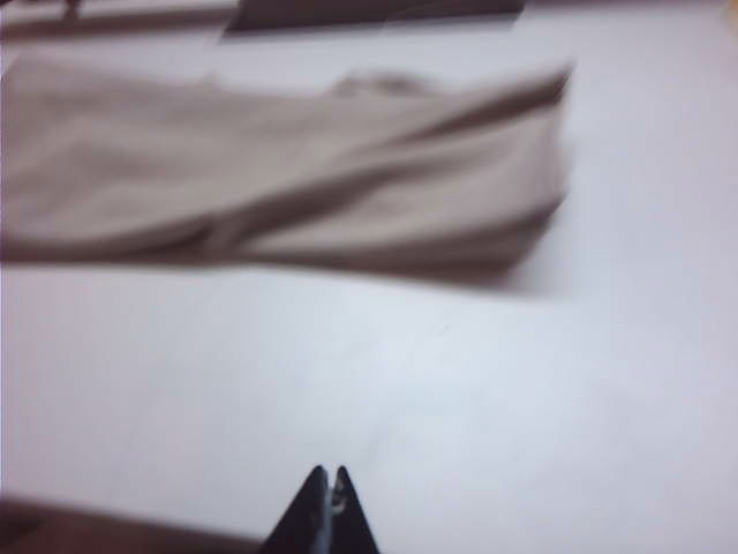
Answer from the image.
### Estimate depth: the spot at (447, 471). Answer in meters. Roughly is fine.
It's about 0.25 meters away.

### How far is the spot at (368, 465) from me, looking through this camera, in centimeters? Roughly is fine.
It's about 25 centimeters away.

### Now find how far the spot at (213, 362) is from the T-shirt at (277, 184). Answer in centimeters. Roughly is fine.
approx 13 centimeters

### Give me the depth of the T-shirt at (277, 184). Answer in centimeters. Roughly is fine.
37 centimeters, roughly.

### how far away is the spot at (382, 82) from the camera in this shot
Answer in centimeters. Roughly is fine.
Close to 51 centimeters.

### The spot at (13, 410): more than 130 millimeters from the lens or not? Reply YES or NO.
YES

